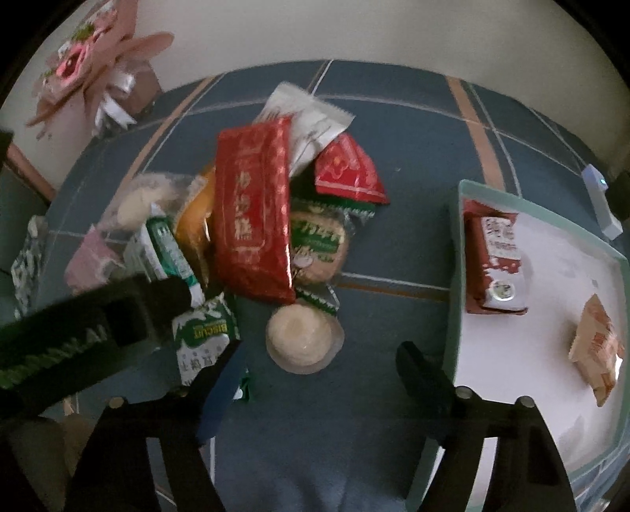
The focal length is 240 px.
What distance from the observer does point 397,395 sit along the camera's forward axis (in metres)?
0.13

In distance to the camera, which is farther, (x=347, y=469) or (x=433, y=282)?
(x=433, y=282)

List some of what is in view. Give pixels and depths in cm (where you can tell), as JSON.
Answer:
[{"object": "red packet", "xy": [252, 213]}, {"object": "pink flower bouquet", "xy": [90, 67]}, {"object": "red-and-white carton", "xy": [496, 260], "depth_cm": 12.6}, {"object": "teal-rimmed white tray", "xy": [453, 276], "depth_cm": 14.9}, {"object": "round cake", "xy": [303, 335]}, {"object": "orange packet", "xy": [598, 347]}]

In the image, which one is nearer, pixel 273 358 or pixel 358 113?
pixel 273 358

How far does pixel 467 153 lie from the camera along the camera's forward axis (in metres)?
0.19

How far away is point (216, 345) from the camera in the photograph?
13.1 cm

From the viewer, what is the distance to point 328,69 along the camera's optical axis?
26.8cm

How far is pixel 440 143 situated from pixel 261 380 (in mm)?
264

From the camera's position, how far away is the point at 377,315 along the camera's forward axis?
0.15 meters

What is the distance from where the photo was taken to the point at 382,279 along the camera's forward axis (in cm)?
15.5

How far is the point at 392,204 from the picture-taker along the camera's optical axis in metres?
0.17

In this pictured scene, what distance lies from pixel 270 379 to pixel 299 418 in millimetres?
31

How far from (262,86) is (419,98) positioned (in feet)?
0.72

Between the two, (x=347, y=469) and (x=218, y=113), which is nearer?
(x=347, y=469)

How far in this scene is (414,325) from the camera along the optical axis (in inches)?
5.64

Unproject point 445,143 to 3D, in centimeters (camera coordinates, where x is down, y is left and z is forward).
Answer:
(-13.7, -13.4, 19.4)

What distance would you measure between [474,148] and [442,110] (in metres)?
0.07

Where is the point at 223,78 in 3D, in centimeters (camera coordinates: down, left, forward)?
(-36.0, 16.8, 30.3)
